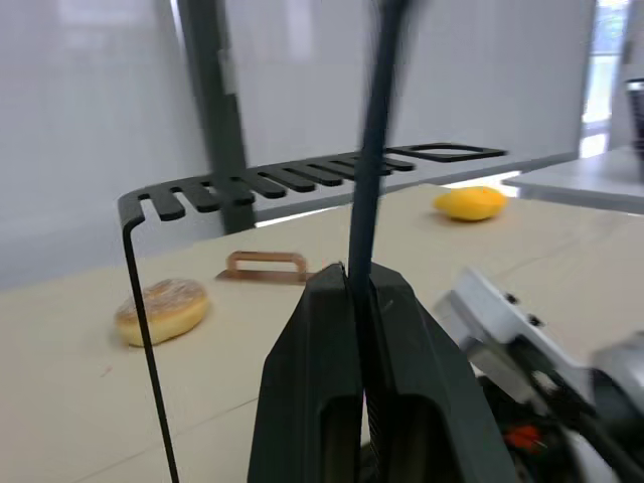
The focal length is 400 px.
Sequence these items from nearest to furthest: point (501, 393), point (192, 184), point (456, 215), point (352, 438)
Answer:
point (352, 438) < point (192, 184) < point (501, 393) < point (456, 215)

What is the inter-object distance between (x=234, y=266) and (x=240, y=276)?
0.019 m

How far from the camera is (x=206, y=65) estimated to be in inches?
28.70

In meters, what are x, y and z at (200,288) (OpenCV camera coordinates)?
(-0.131, 0.053, 0.431)

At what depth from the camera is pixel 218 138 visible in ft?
2.534

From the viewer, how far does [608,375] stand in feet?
0.537

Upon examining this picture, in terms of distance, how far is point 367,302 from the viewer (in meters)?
0.076

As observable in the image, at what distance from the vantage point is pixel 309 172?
0.131 metres

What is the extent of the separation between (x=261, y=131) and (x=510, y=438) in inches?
29.09

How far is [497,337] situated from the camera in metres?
0.171

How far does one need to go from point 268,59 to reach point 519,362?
0.771 m

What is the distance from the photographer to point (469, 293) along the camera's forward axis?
18.7cm

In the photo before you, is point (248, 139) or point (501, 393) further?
point (248, 139)

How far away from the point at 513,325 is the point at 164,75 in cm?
76.6

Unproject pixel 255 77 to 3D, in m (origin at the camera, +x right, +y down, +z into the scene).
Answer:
(-0.130, -0.324, 0.784)

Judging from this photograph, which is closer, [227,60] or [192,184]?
[192,184]

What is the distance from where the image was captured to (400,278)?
7.9 cm

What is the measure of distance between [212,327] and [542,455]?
31.7 cm

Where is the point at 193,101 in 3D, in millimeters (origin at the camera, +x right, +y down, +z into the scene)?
(-248, -273, 771)

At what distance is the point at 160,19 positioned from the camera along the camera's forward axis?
713 mm

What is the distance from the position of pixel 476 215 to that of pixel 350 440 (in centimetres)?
63.9

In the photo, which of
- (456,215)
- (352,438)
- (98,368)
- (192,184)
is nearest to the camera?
(352,438)

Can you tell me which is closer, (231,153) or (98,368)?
(98,368)
